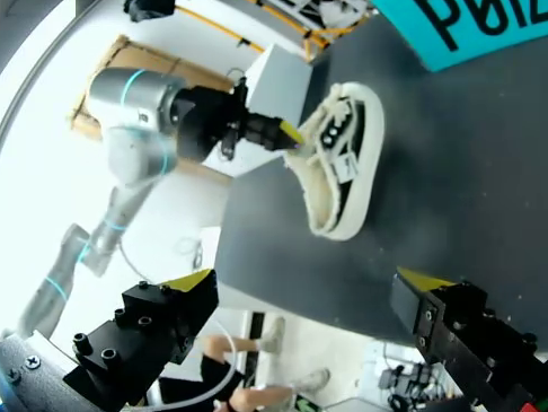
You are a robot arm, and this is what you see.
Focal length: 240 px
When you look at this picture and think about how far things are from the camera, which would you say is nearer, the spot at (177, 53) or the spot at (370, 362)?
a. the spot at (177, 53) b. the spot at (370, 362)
b

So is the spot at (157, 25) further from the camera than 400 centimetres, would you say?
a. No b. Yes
a

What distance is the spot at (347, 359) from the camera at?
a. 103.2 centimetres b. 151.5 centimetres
a

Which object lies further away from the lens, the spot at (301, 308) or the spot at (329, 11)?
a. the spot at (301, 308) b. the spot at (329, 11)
b

